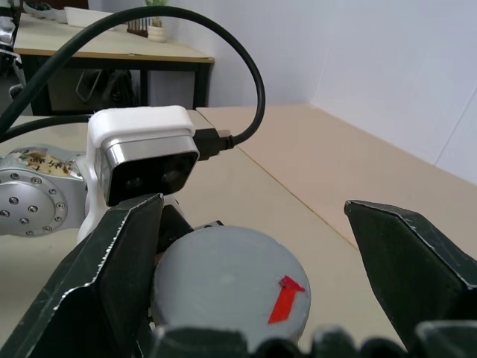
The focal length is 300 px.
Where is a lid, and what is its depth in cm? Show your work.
Position in the image: (232, 286)
Edges: (158, 264), (310, 305)
Size in pixels = √((310 - 158)² + (305 - 264)²) = 157 px
True size ≈ 4.5 cm
Depth = focal length · true size / size in pixels = 300 · 4.5 / 157 = 8.6 cm
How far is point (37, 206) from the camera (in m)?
0.184
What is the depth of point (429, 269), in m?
0.063
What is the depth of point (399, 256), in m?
0.073
